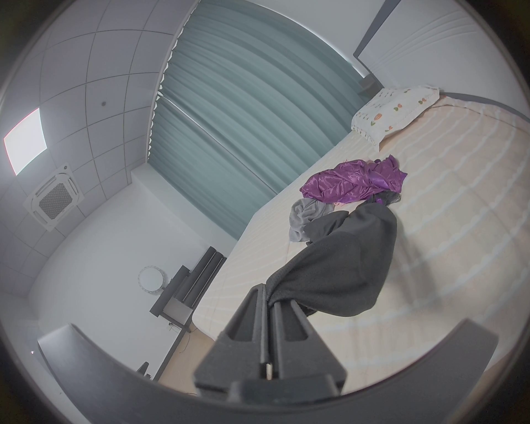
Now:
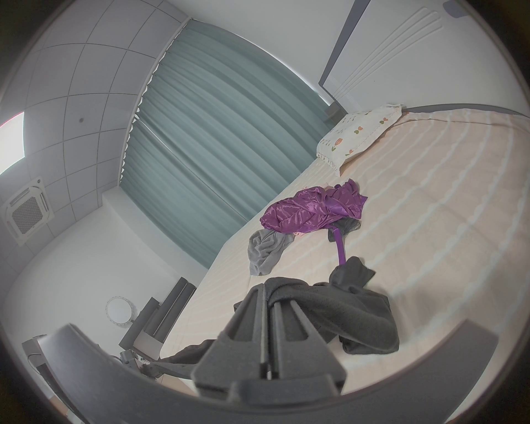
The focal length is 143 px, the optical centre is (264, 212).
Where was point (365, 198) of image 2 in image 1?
[405, 174]
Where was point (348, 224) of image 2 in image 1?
[390, 196]
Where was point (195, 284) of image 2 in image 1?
[223, 253]
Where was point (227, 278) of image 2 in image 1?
[263, 245]
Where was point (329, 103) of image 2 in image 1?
[363, 75]
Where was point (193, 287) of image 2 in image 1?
[221, 256]
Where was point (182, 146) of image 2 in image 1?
[211, 120]
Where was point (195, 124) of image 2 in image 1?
[223, 97]
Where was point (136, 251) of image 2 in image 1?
[167, 222]
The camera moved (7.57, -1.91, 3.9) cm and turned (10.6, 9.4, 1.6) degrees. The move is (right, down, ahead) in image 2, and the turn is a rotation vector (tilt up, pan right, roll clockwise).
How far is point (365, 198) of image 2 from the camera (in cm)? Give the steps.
Match in image 1: (405, 174)
Lens distortion: too large to triangulate
Estimated depth ≈ 35.2 cm
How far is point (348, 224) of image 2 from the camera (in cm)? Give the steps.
Match in image 1: (390, 196)
Lens distortion: too large to triangulate
Estimated depth ≈ 34.0 cm
